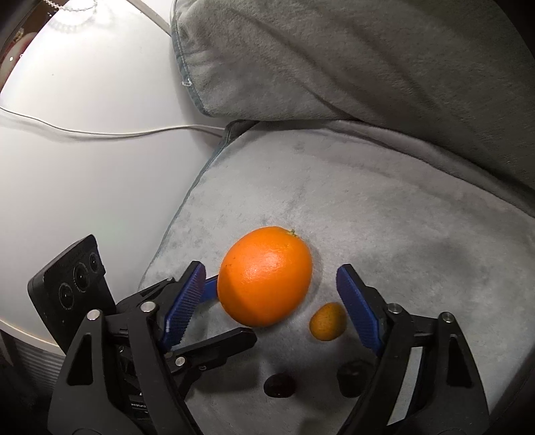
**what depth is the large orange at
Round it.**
Approximately 5 inches.

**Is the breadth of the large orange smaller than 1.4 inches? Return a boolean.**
False

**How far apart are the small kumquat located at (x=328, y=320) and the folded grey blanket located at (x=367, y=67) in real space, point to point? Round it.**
Approximately 6 inches.

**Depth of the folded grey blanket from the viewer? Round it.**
Approximately 4 inches.

